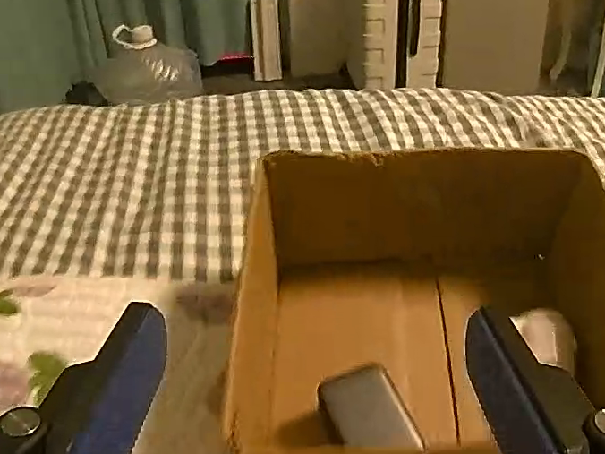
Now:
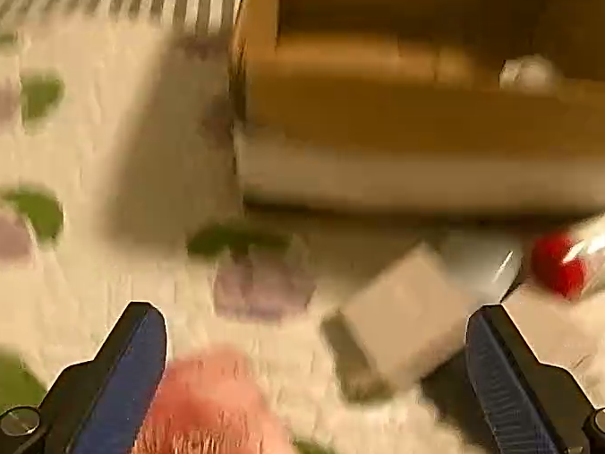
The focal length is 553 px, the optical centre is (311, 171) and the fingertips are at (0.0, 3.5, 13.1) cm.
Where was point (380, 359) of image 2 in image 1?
out of view
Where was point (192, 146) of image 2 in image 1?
[204, 431]
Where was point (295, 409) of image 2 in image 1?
out of view
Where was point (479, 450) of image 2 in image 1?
out of view
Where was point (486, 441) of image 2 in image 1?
out of view
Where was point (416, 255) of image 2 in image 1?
out of view
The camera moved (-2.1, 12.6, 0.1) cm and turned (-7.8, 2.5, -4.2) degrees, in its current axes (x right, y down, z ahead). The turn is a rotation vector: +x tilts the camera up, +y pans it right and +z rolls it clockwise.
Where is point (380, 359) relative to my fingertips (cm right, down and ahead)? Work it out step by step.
In image 1: out of view, so can't triangulate
Depth: about 23.5 cm
Right of the camera: about 3.1 cm
Down from the camera: about 8.4 cm
From the fingertips = (right, down, depth) - fingertips = (3.1, 8.4, 23.5) - (0.0, 3.5, 13.1) = (3.1, 4.9, 10.4) cm
Between the fingers? no
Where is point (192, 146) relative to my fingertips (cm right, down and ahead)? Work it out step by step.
In image 1: (204, 431)
Lens distortion: too large to triangulate
Depth: about 32.3 cm
Right of the camera: about -7.1 cm
Down from the camera: about -1.5 cm
From the fingertips = (right, down, depth) - fingertips = (-7.1, -1.5, 32.3) - (0.0, 3.5, 13.1) = (-7.1, -5.0, 19.2) cm
Between the fingers? no
